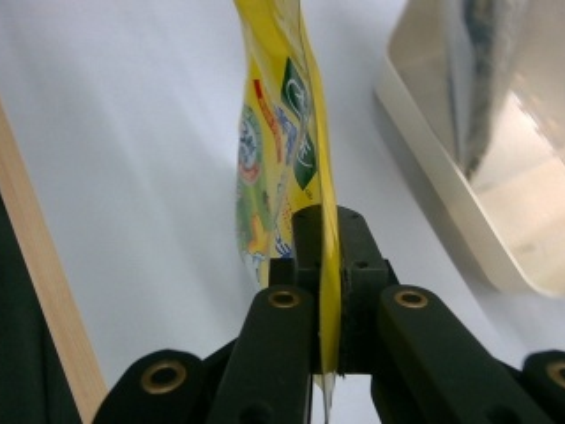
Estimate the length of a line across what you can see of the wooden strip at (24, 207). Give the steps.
Physical span ≈ 2.3 cm
Edges: (7, 213), (37, 203)
Span in the image = √((37 − 7)² + (213 − 203)²) = 32 px
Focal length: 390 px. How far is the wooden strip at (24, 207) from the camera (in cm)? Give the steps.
Distance from the camera = focal length × physical span / span in the image = 390 × 2.3 / 32 = 28.0 cm
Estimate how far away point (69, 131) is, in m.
0.299
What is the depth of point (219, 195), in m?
0.296
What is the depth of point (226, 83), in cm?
32.7
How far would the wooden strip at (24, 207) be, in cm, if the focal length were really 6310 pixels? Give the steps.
Distance from the camera = focal length × physical span / span in the image = 6310 × 2.3 / 32 = 453.5 cm
